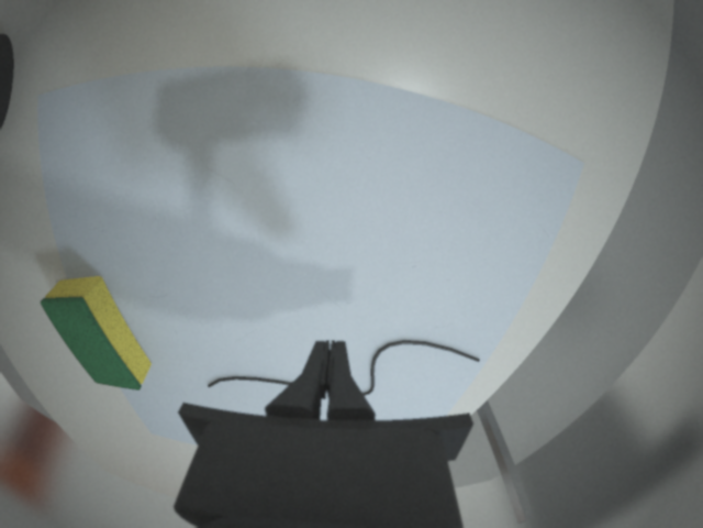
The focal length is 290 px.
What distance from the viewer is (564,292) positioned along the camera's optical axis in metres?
0.20

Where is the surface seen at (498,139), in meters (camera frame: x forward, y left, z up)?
(0.133, -0.081, 0.069)

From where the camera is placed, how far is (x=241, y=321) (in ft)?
0.60

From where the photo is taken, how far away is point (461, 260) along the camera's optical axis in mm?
172

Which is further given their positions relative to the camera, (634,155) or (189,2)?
(634,155)

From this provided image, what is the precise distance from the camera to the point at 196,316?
0.18 m

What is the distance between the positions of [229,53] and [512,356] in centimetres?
31.7

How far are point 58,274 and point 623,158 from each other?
1.518 feet

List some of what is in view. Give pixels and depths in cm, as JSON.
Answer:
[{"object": "sponge", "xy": [97, 332], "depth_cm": 14.1}]

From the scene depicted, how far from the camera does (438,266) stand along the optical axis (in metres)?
0.17

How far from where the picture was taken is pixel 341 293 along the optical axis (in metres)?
0.18

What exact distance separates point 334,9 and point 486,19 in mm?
78

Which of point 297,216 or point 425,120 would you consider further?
point 297,216

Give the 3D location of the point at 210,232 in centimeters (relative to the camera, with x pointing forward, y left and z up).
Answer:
(14.8, 8.0, 1.8)

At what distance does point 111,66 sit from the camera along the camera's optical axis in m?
0.09

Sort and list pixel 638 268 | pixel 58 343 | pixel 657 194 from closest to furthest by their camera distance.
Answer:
pixel 58 343 → pixel 657 194 → pixel 638 268

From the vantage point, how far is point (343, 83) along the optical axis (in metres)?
0.12

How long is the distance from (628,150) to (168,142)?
0.31 meters
